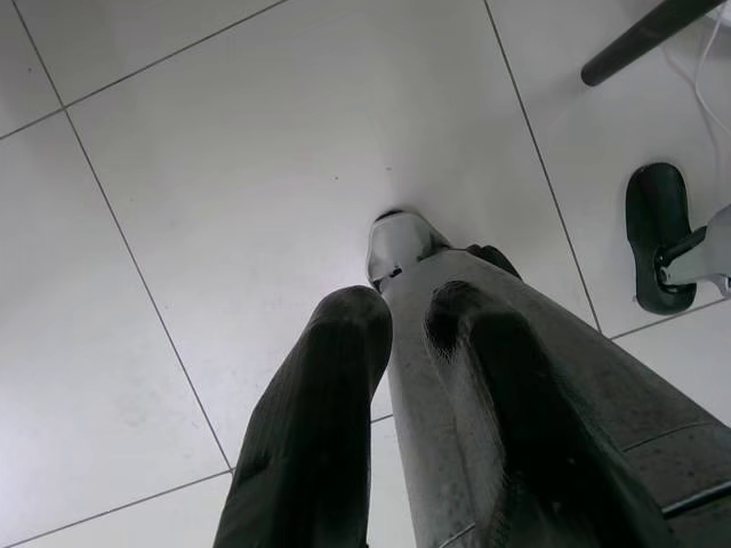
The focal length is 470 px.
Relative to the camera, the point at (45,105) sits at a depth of 0.64 meters.
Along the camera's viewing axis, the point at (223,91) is 0.62 meters out.
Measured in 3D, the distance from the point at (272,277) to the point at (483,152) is 0.33 meters.
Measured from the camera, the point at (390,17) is 0.59 meters away.
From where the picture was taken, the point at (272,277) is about 0.65 meters away.
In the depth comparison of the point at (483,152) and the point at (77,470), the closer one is the point at (483,152).
